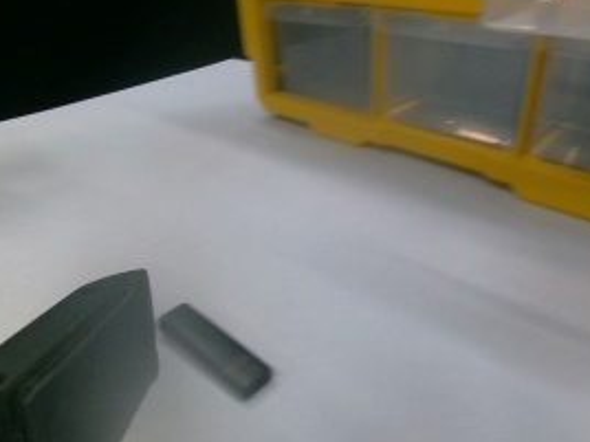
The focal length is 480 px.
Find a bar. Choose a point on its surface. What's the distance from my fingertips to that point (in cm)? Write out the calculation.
Where the fingertips would meet: at (380, 280), depth ~ 11.2 cm
Bar: at (214, 348), depth ~ 20.7 cm
Ahead = object depth - fingertip depth = 20.7 - 11.2 = 9.5 cm
Right of the fingertips ~ -6.4 cm
Down from the fingertips ~ 3.5 cm
Total distance = sqrt(ahead**2 + right**2 + down**2) = sqrt(9.5**2 + (-6.4)**2 + 3.5**2) = 12.0 cm
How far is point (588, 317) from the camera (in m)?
0.223
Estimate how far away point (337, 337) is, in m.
0.220
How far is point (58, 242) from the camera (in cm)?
29.2
